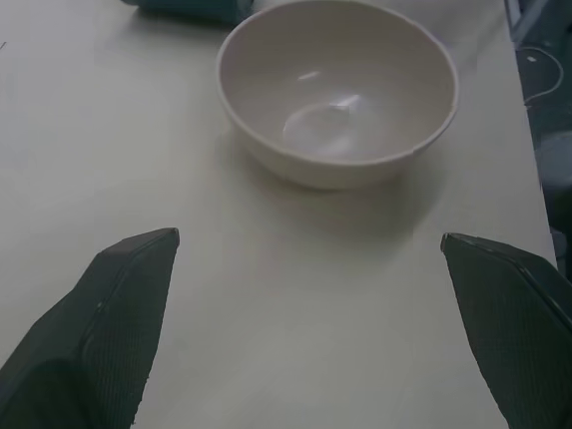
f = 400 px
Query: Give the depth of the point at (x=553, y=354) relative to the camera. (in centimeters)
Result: Looks like 6.4 cm.
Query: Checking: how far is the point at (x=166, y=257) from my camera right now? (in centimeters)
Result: Roughly 9.1 cm from the viewpoint.
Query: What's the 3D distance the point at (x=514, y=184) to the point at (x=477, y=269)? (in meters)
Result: Best guess: 0.208 m.
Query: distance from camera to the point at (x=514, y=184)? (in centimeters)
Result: It's roughly 25.7 cm from the lens.
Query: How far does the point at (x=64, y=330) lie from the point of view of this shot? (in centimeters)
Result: I'd say 5.9 cm.
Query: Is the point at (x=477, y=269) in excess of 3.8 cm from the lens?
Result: yes
